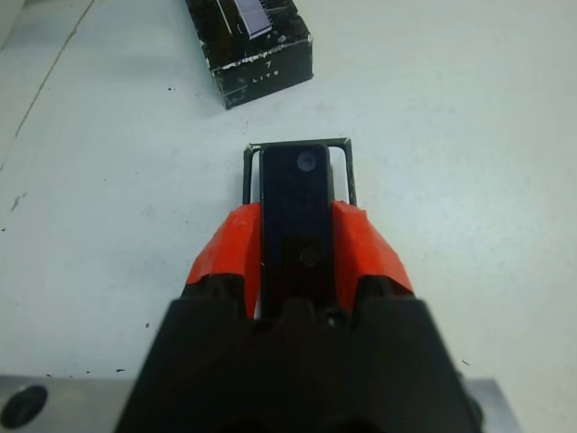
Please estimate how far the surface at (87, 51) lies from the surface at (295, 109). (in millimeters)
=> It's about 146 mm.
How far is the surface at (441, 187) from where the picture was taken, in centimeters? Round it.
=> Estimated at 14 cm.
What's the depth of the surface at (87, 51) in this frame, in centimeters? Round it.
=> 19 cm from the camera.
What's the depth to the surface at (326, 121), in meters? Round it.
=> About 0.15 m.
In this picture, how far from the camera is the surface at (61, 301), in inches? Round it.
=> The depth is 5 in.
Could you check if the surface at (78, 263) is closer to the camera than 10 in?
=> yes
